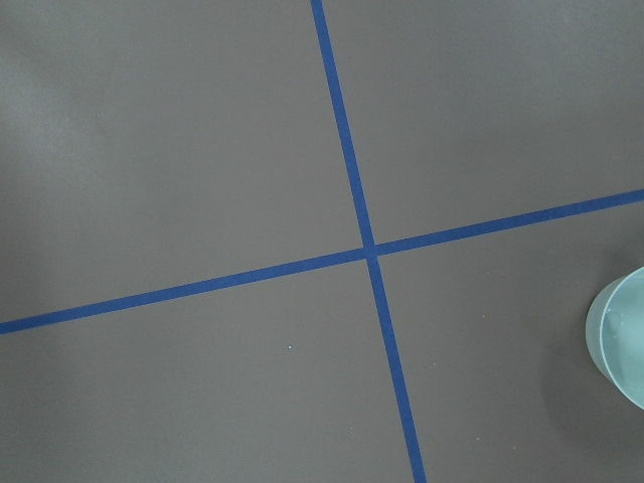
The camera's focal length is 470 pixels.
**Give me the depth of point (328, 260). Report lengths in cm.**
Approx. 41.9 cm.

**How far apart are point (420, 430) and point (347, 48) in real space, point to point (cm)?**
Approx. 34.8 cm.

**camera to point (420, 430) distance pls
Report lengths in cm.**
Approx. 40.6 cm.

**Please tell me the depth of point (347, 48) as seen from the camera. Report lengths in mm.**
Approx. 430 mm.

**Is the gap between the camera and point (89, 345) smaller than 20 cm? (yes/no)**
No.

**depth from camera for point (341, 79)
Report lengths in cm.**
Approx. 42.8 cm.

